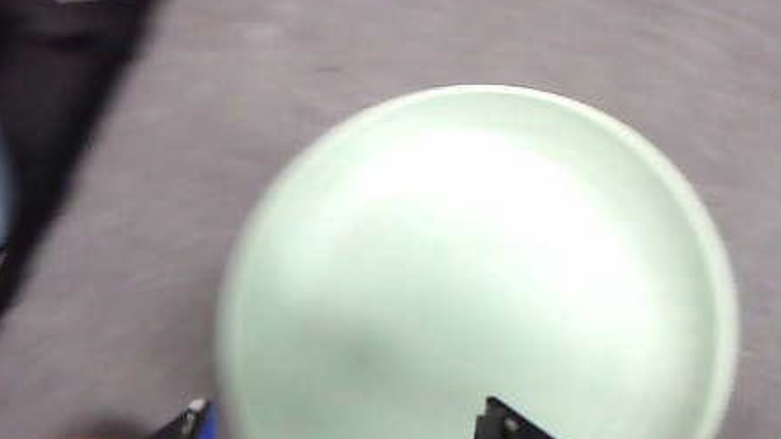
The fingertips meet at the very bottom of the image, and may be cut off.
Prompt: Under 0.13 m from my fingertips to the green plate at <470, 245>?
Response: No

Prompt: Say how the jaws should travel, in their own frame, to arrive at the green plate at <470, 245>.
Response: Right 0.053 m, down 0.041 m, forward 0.213 m

